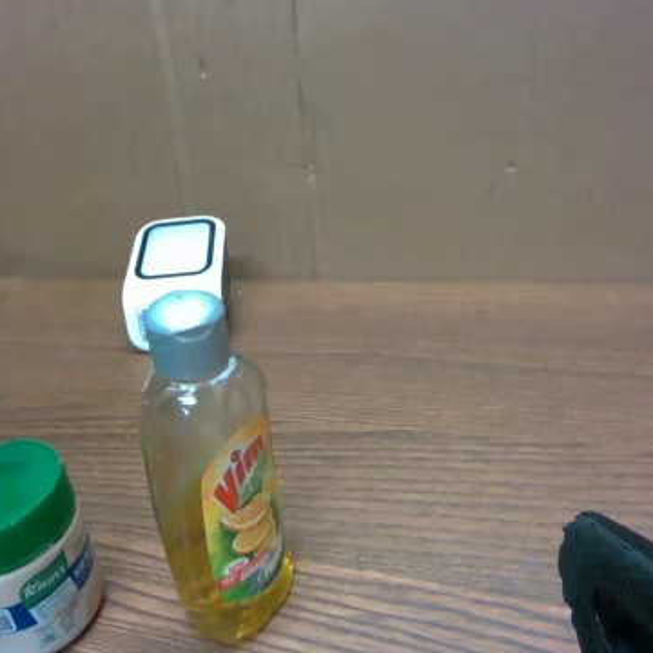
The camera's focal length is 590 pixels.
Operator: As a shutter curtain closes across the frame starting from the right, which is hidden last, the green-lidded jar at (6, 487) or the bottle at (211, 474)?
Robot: The green-lidded jar.
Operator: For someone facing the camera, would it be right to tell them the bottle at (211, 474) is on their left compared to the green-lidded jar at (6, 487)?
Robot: Yes.
